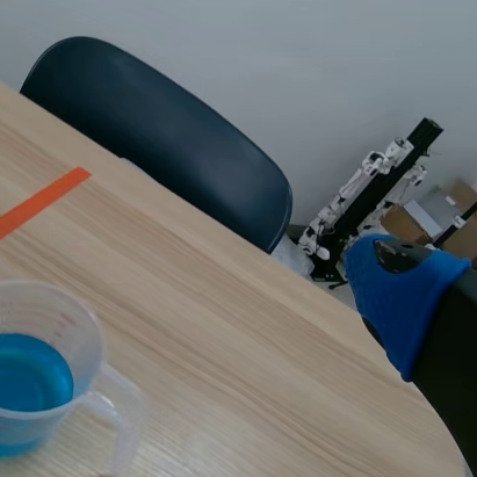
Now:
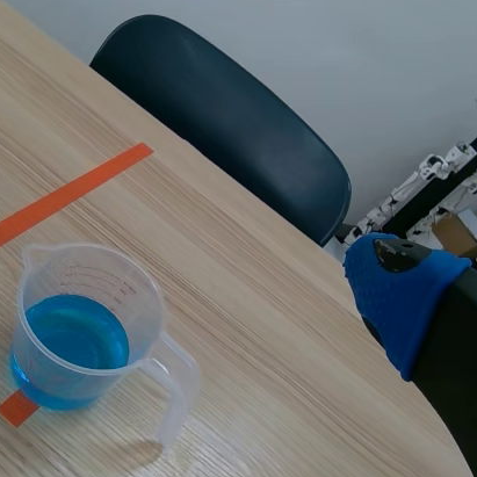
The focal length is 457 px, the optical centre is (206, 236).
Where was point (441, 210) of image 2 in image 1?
[387, 204]
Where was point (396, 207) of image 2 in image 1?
[344, 204]
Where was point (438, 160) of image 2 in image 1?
[378, 156]
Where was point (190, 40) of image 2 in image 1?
[121, 59]
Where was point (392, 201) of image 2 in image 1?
[341, 199]
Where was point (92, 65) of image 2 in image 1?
[22, 92]
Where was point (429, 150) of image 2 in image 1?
[369, 147]
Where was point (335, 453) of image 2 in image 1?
[296, 460]
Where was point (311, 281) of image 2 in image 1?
[261, 290]
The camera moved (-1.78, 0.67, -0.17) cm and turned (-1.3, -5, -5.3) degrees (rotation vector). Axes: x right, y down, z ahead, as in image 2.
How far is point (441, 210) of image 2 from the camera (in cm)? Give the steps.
In image 1: (387, 204)
Lens distortion: small
With the camera's turn undone = (387, 204) rotated by (1.3, 5, 5.3) degrees = (438, 212)
Disparity in x = 438 - 441 = -3 px, too small to triangulate
Estimated depth ≈ 180.6 cm
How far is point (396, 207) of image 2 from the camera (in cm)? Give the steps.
In image 1: (344, 204)
Lens distortion: small
With the camera's turn undone = (344, 204) rotated by (1.3, 5, 5.3) degrees = (392, 208)
Disparity in x = 392 - 396 = -4 px, too small to triangulate
Estimated depth ≈ 177.3 cm
